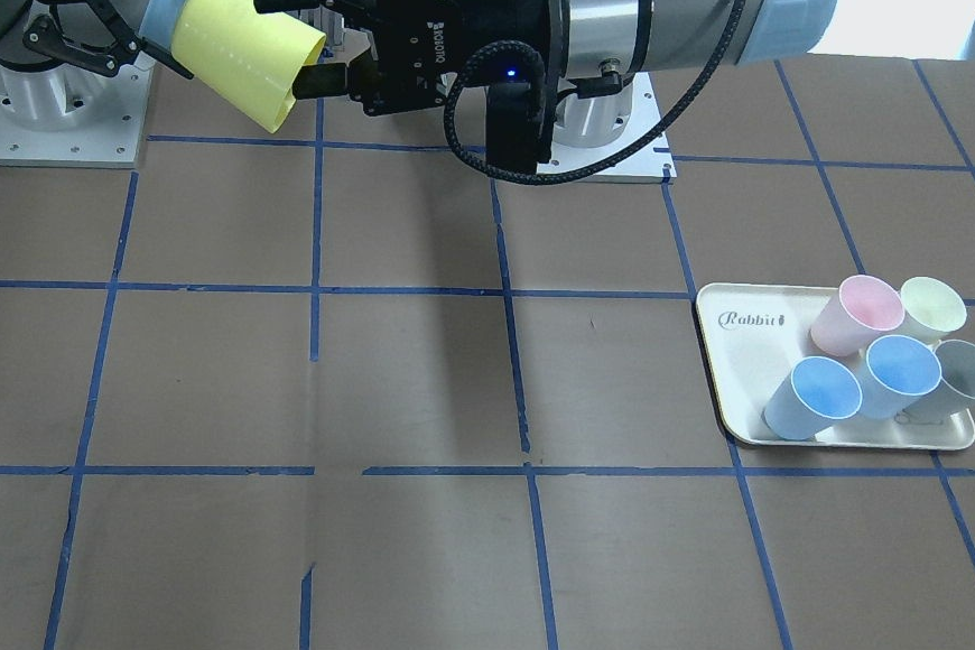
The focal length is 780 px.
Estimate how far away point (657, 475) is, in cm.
86.9
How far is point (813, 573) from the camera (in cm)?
82.1
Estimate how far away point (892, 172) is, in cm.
111.1
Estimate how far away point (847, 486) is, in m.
0.869
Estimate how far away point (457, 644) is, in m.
0.768
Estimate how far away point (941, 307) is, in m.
0.925
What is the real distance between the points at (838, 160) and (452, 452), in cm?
73.9
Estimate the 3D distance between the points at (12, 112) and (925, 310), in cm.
118.8
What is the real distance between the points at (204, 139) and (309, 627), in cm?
67.3
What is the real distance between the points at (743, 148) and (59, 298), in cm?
95.8
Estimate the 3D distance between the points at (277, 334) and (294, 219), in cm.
17.6
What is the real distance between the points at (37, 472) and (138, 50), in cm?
49.8
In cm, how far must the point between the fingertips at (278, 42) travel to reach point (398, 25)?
8.6
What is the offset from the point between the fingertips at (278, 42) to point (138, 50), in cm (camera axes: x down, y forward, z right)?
-0.3, 2.2, -9.6
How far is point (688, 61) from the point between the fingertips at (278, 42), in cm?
24.9
